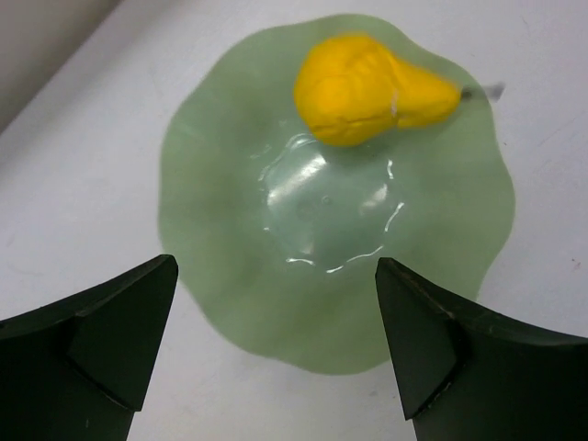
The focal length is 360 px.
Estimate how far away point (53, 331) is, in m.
0.075
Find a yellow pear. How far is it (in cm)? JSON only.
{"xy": [367, 87], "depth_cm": 19.6}
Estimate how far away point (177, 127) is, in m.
0.237
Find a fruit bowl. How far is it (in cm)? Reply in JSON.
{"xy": [207, 230], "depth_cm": 26.2}
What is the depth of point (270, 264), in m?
0.285
